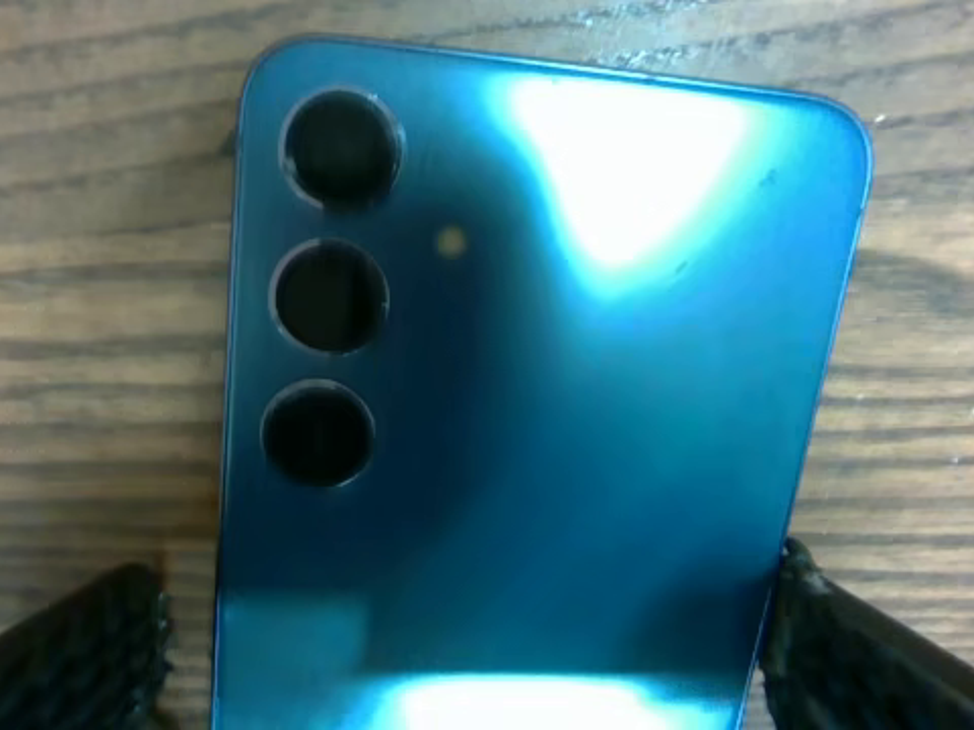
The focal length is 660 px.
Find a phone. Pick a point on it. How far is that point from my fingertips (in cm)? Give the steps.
Where the fingertips would meet: pixel (433, 599), depth: about 9.5 cm
Phone: pixel (544, 240), depth: about 7.8 cm
Ahead = object depth - fingertip depth = 7.8 - 9.5 = -1.7 cm
Right of the fingertips: about 1.3 cm
Down from the fingertips: about -4.9 cm
Distance = sqrt(ahead^2 + right^2 + down^2) = sqrt((-1.7)^2 + 1.3^2 + (-4.9)^2) = 5.3 cm
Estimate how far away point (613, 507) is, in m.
0.09
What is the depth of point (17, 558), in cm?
9.6
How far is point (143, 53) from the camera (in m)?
0.08
